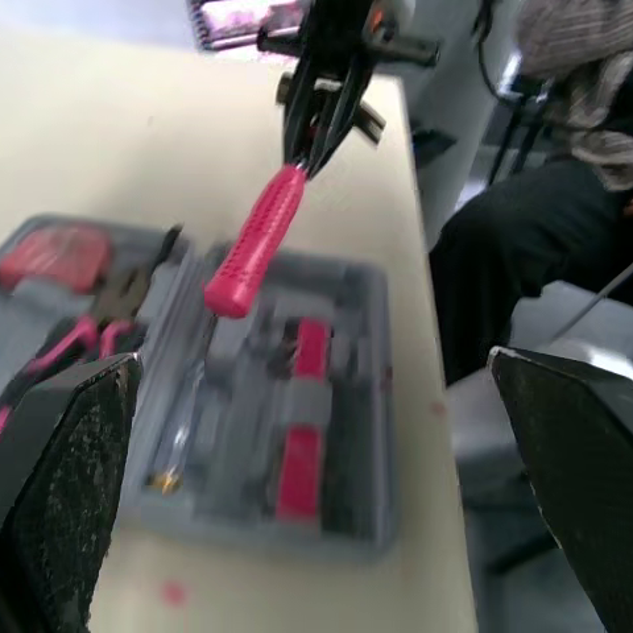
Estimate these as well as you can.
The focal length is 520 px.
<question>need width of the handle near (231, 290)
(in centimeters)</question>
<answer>1.9 cm</answer>
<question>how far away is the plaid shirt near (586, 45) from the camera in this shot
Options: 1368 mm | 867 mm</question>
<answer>867 mm</answer>
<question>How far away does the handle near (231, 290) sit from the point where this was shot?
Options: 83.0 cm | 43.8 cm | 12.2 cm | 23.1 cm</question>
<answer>23.1 cm</answer>
